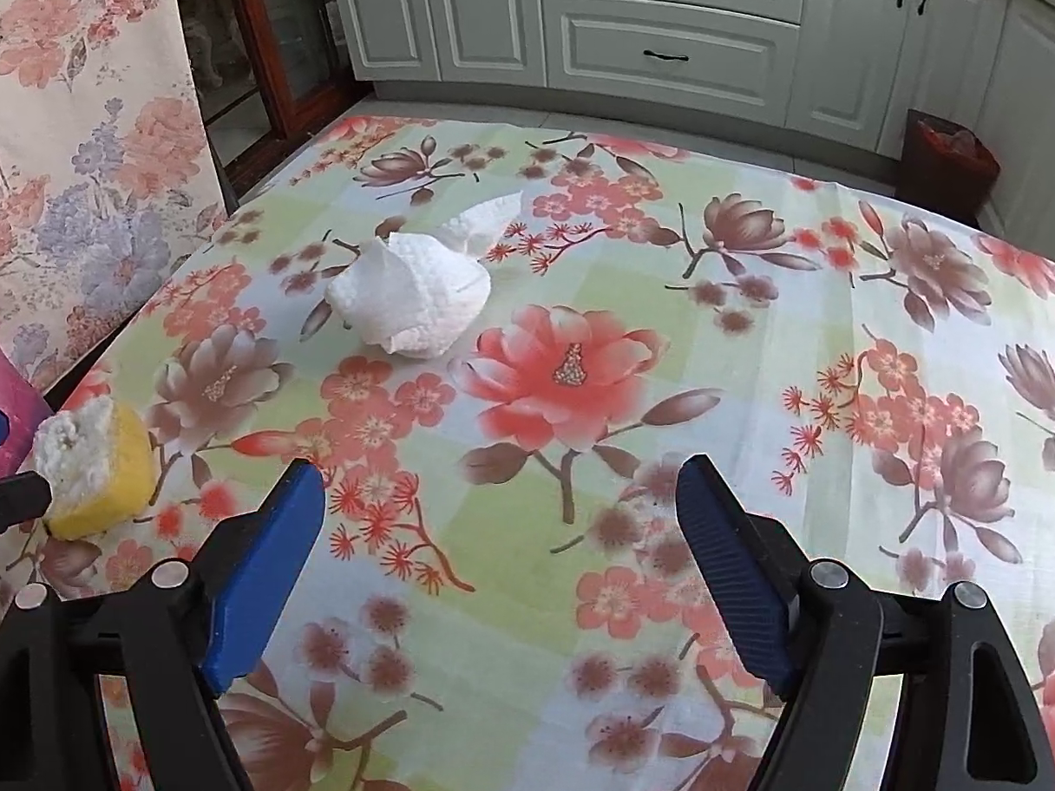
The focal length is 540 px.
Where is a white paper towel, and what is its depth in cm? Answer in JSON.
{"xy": [412, 290], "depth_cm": 19.4}
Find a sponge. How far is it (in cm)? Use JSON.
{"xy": [95, 459], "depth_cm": 17.4}
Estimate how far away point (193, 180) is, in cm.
57.0
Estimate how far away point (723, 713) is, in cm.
12.0
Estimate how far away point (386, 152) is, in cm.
35.4
